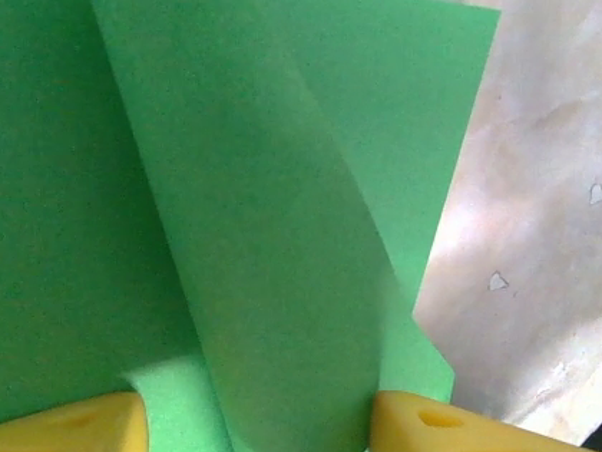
Prompt: Please give the horizontal and the vertical move that line up the jaws with the green sheet at [297, 106].
Response: Right by 0.2 in, then up by 2.1 in.

Prompt: How much distance separates the camera from the green sheet at [297, 106]?
Response: Approximately 2.8 in.

